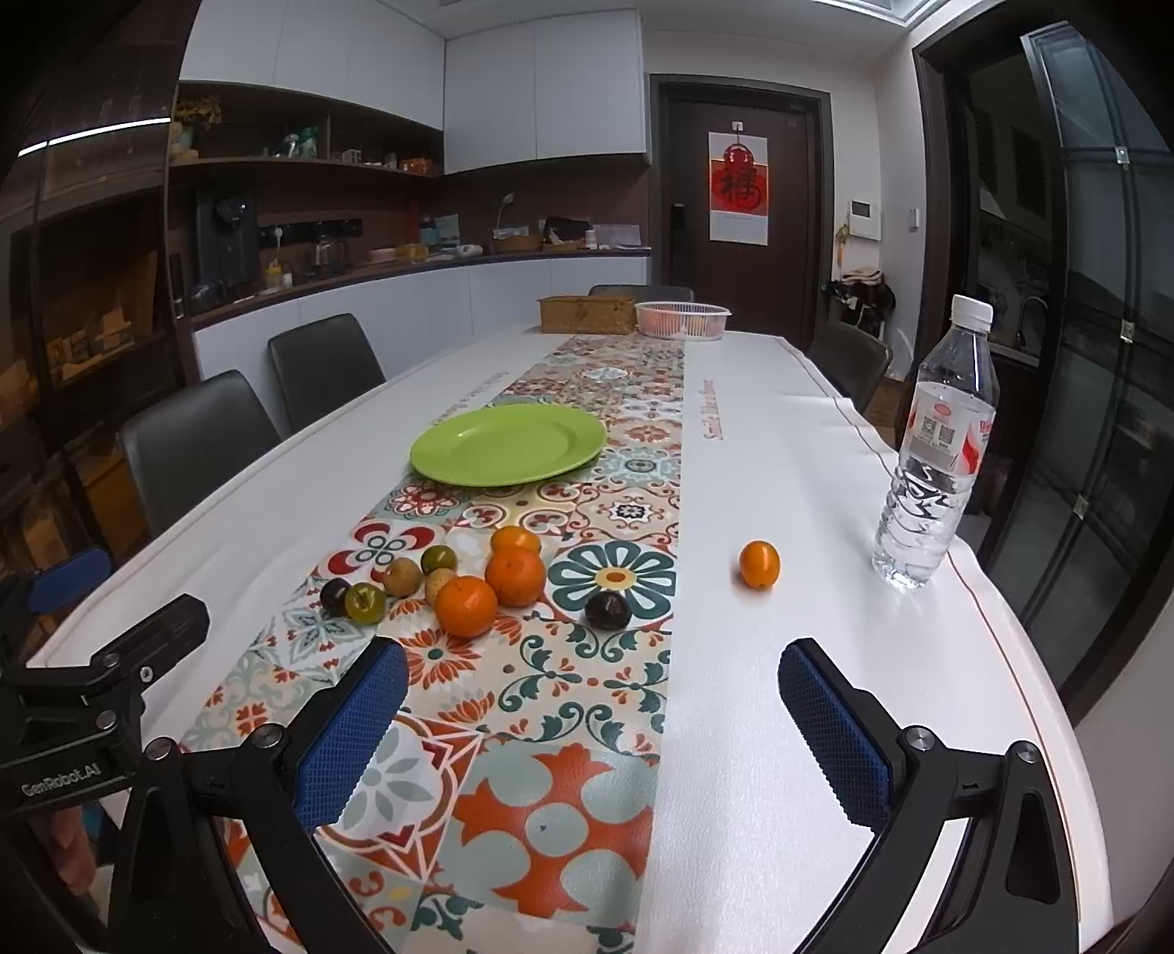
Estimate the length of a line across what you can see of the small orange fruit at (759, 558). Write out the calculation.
Real span ≈ 3.3 cm
Edges: (759, 540), (759, 588)
Span in the image = 588 − 540 = 48 px
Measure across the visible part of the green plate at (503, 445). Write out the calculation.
Real span ≈ 21.4 cm
Edges: (410, 457), (605, 432)
Span in the image = √((605 − 410)² + (457 − 432)²) = 197 px
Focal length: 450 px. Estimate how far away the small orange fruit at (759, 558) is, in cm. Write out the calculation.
Depth = focal length × real span ÷ span in the image = 450 × 3.3 ÷ 48 = 30.9 cm
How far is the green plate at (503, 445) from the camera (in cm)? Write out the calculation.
Depth = focal length × real span ÷ span in the image = 450 × 21.4 ÷ 197 = 48.9 cm
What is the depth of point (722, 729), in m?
0.209
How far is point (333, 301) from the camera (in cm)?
115.1
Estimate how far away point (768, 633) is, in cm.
26.6
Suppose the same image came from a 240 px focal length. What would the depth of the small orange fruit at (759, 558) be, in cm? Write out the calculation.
Depth = focal length × real span ÷ span in the image = 240 × 3.3 ÷ 48 = 16.5 cm
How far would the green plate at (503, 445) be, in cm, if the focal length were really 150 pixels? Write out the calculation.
Depth = focal length × real span ÷ span in the image = 150 × 21.4 ÷ 197 = 16.3 cm
